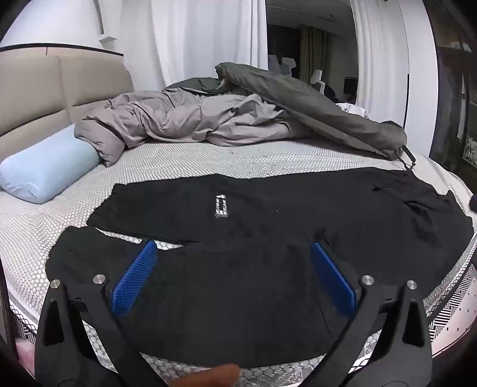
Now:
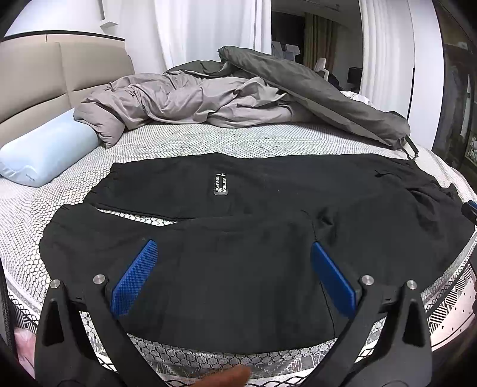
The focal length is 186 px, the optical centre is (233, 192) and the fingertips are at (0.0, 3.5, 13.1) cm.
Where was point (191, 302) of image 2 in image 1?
[194, 322]
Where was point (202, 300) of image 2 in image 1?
[205, 320]
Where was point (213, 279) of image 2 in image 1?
[215, 300]
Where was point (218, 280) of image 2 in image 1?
[219, 301]
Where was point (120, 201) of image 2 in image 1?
[124, 224]
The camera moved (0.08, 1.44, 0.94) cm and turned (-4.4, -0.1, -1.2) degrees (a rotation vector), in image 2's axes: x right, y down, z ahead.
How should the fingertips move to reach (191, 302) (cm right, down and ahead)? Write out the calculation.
Same point in image 1: (194, 322)
Lens distortion: too large to triangulate
Depth by eye ≈ 15.2 cm
Right of the camera ≈ -4.0 cm
Down from the camera ≈ 10.6 cm
Offset = (right, down, depth) - fingertips = (-4.0, 10.6, 15.2) - (0.0, 3.5, 13.1) = (-4.0, 7.1, 2.1) cm
Between the fingers? no
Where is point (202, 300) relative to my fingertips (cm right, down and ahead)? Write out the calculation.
Same point in image 1: (205, 320)
Lens distortion: too large to triangulate
Depth by eye ≈ 15.5 cm
Right of the camera ≈ -3.0 cm
Down from the camera ≈ 10.4 cm
Offset = (right, down, depth) - fingertips = (-3.0, 10.4, 15.5) - (0.0, 3.5, 13.1) = (-3.0, 6.9, 2.4) cm
Between the fingers? no
